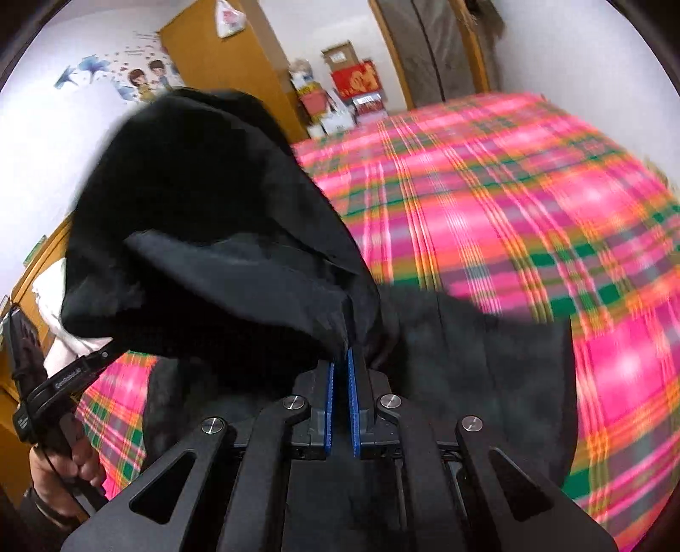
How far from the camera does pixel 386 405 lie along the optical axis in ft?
0.24

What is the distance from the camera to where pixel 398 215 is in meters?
0.43

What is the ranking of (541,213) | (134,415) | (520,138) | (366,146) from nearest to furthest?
(541,213), (134,415), (520,138), (366,146)

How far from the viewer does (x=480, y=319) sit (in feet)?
0.72

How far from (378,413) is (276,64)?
97.47 inches

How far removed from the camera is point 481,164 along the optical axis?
44.5 centimetres

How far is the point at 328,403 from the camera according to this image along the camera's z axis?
0.256 ft

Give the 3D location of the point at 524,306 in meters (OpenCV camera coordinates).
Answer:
(0.210, 0.024, 0.239)

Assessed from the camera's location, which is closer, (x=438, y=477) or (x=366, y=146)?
(x=438, y=477)

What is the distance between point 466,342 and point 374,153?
24.20 inches

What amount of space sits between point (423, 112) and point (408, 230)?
0.73 m

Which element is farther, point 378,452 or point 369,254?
point 369,254

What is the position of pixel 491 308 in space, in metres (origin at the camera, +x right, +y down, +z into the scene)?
(0.173, 0.026, 0.258)

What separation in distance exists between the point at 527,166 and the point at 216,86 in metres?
2.35

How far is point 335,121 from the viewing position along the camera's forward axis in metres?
1.93

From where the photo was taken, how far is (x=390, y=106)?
6.796 ft

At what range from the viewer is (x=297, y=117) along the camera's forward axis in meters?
1.86
